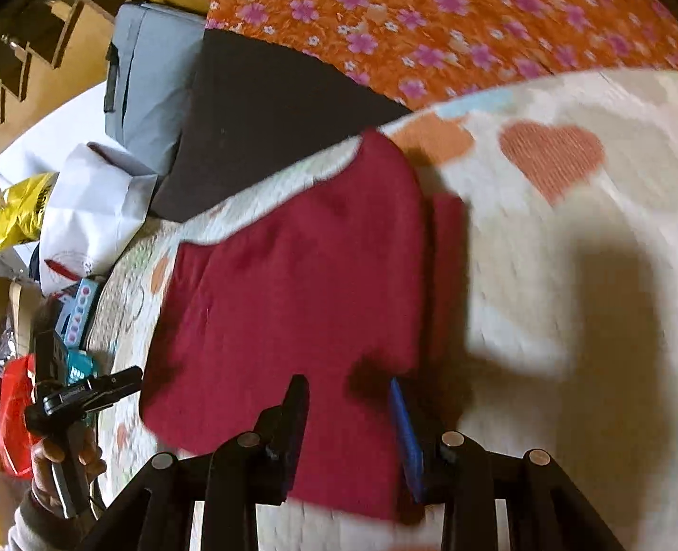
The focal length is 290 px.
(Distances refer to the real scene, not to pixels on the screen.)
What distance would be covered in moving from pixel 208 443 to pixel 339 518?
5.19 inches

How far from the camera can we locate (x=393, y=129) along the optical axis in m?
0.300

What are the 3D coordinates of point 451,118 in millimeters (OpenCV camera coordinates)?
(110, -161, 250)

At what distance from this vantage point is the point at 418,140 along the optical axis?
257 mm

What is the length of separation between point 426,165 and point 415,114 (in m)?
0.120

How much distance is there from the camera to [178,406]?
0.248 metres

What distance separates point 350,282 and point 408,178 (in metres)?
0.088

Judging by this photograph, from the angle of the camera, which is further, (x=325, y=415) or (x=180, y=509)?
(x=325, y=415)

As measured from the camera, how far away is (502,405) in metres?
0.126

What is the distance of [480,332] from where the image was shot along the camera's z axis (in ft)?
0.496

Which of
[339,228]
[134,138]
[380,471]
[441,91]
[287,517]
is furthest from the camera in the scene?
[134,138]

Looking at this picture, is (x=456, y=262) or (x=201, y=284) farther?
(x=201, y=284)

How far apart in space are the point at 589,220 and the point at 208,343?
1.097 ft

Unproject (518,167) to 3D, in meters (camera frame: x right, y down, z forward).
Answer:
(0.130, -0.084, 0.177)

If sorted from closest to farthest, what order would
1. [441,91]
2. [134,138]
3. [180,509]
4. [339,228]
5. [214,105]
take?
[180,509] → [339,228] → [441,91] → [214,105] → [134,138]

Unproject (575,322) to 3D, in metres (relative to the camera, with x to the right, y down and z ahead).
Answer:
(0.128, 0.021, 0.119)

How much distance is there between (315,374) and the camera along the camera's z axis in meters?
0.184

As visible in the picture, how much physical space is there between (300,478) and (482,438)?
0.113 metres

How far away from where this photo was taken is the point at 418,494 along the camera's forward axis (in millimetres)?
62

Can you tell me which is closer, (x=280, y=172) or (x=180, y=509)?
(x=180, y=509)

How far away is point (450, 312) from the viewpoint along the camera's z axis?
0.545 ft

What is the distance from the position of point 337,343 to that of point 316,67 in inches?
12.37

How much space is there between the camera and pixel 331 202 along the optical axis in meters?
0.247
